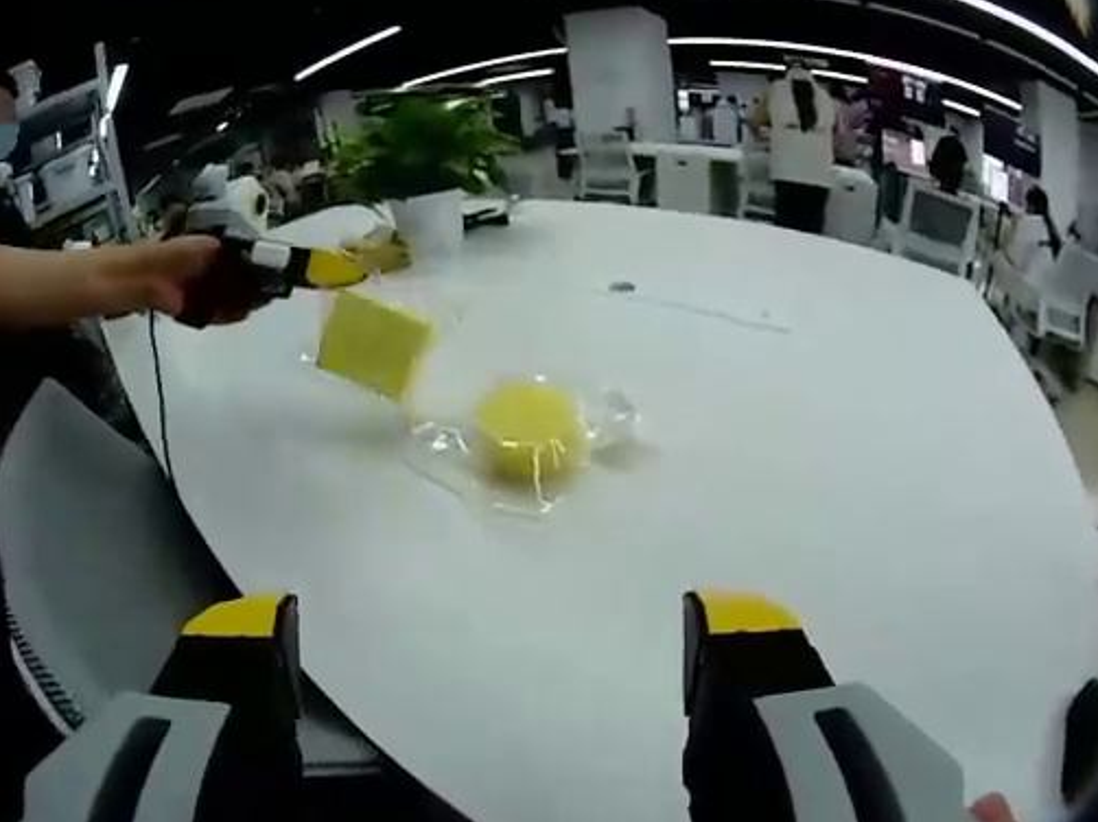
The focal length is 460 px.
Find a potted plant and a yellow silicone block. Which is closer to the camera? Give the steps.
Potted plant: at (425, 151), depth ≈ 76.3 cm
Yellow silicone block: at (377, 344), depth ≈ 36.6 cm
Comparison: 36.6 < 76.3
Answer: yellow silicone block
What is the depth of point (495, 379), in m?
0.467
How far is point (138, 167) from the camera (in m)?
3.931
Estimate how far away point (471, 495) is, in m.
0.337
